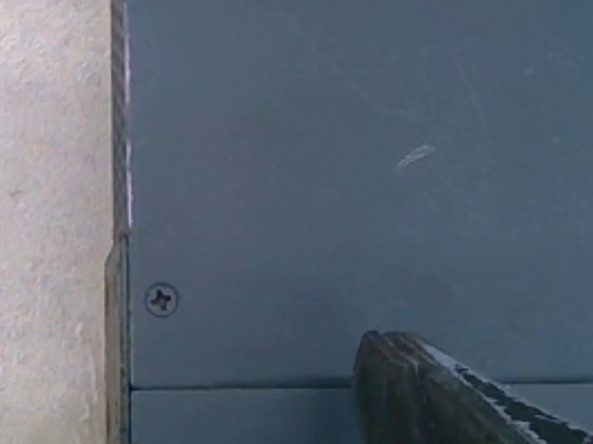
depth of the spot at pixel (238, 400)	158 mm
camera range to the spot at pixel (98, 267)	199 mm
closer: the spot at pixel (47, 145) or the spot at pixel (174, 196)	The spot at pixel (174, 196)
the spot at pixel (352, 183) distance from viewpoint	170 mm
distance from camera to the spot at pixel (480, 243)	174 mm
